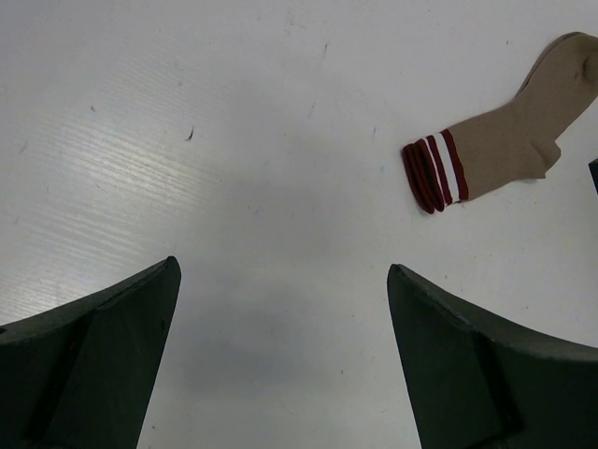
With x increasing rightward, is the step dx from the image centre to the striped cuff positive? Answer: Yes.
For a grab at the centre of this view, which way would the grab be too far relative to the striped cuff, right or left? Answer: Left.
